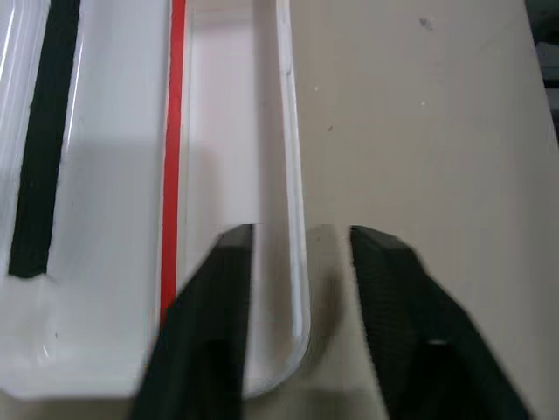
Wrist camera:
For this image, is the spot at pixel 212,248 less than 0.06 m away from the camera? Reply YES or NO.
NO
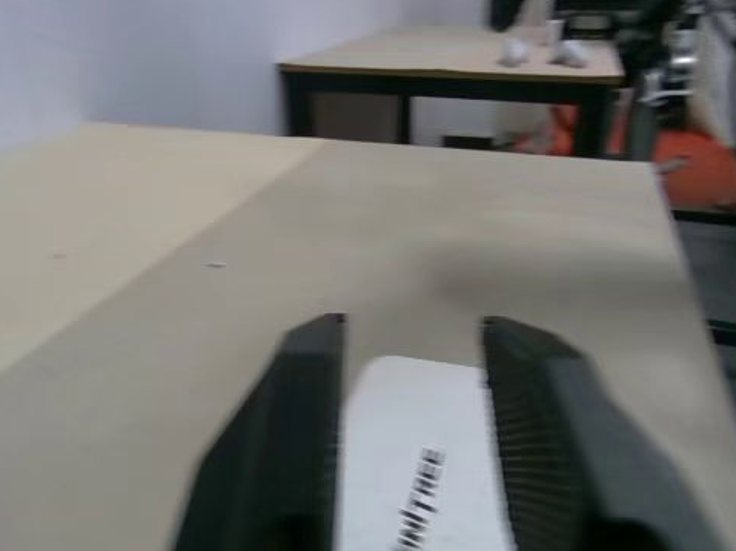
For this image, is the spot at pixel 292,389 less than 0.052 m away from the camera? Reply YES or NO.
NO
